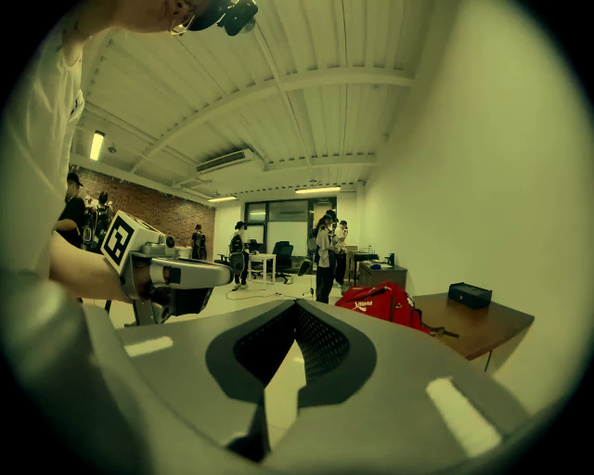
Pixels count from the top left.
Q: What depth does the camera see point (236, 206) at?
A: Point (236, 206) sits about 15.4ft away.
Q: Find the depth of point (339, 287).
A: About 9.6ft from the camera.
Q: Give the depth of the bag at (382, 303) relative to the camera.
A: 1.6ft or so.
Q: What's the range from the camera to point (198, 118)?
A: Depth: 4.3ft.
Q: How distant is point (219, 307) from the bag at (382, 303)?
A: 7.8ft or so.
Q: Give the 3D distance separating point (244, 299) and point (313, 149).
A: Around 10.3ft, point to point.
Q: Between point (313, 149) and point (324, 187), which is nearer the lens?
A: Point (313, 149) is closest.
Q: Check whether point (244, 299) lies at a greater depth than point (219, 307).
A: yes
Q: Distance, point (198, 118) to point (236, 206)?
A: I get 11.6ft.
